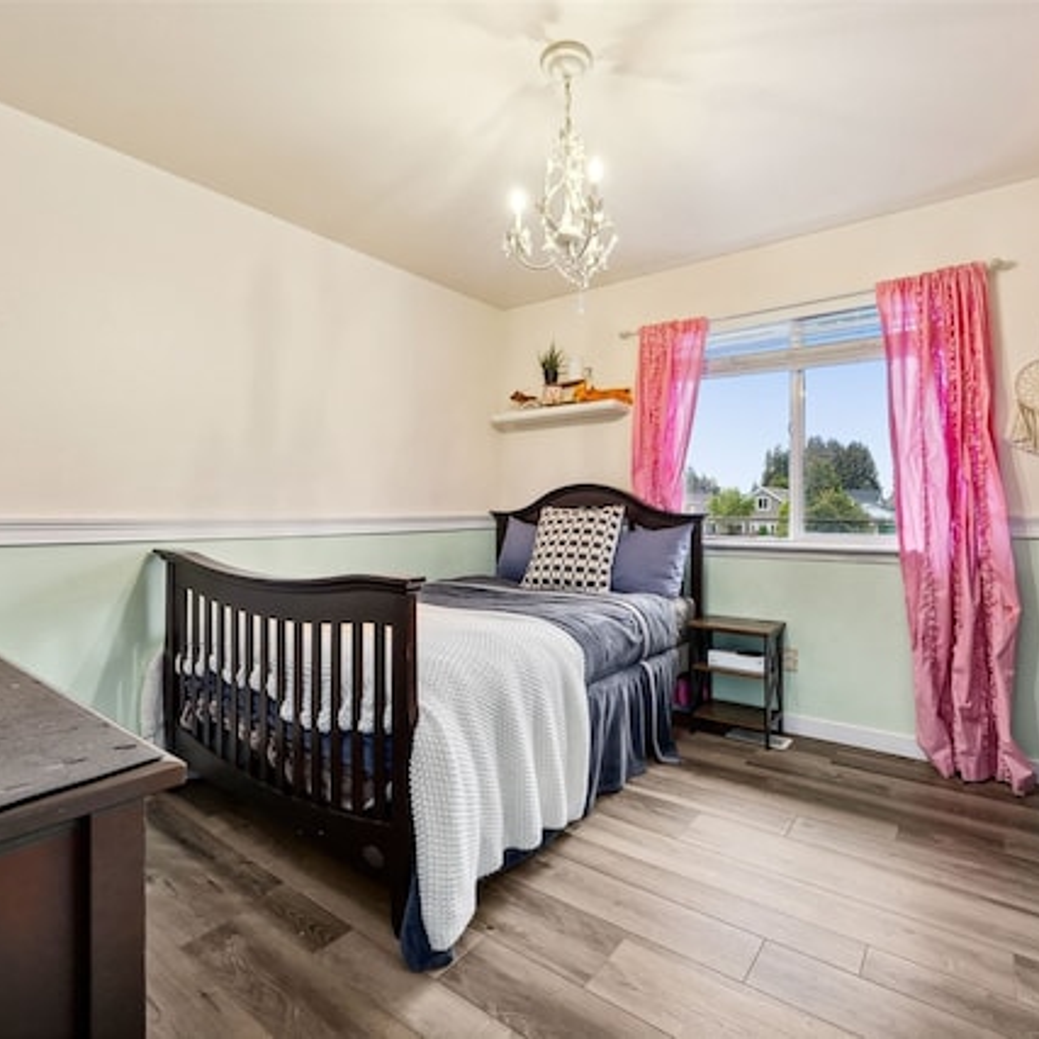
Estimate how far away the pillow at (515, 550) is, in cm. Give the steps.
Opposite edges: (524, 521), (508, 580)
True size ≈ 34.9 cm
Size in pixels = √((524 - 508)² + (580 - 521)²) = 61 px
Focal length ≈ 620 px
Distance from the camera = focal length × true size / size in pixels = 620 × 34.9 / 61 = 354.7 cm
